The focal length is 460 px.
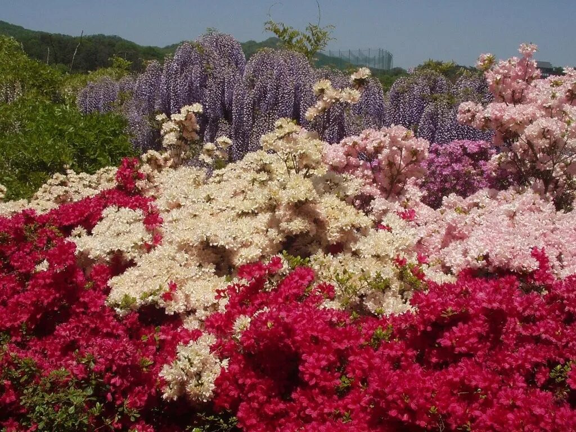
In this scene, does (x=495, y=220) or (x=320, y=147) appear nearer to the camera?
(x=495, y=220)

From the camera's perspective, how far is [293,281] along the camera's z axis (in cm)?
278

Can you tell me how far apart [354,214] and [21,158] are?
181 inches

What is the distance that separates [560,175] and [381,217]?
168 centimetres

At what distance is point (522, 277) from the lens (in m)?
2.79

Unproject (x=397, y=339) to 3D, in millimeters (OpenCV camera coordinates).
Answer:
(580, 654, 2434)

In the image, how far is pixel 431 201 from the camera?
5.54 m

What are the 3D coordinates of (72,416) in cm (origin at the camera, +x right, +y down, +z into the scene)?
(-105, 98, 224)

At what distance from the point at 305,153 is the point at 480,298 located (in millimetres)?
1726

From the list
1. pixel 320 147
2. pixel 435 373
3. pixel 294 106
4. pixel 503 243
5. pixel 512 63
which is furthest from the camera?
pixel 294 106

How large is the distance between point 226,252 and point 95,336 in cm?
103

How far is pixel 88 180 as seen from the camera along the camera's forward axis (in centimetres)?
520

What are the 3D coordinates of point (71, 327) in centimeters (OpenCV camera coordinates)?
(-132, 68, 280)

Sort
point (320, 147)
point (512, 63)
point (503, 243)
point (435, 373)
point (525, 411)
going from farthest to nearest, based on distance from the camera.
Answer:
point (512, 63)
point (320, 147)
point (503, 243)
point (435, 373)
point (525, 411)

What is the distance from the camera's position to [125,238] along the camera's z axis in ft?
11.2

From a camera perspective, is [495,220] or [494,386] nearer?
[494,386]

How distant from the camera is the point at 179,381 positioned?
244cm

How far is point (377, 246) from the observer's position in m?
3.13

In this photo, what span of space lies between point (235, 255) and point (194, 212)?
25.0 inches

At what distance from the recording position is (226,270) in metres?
3.37

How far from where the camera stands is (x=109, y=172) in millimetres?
5398

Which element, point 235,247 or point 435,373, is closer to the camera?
point 435,373

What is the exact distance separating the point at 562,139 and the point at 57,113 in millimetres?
7291
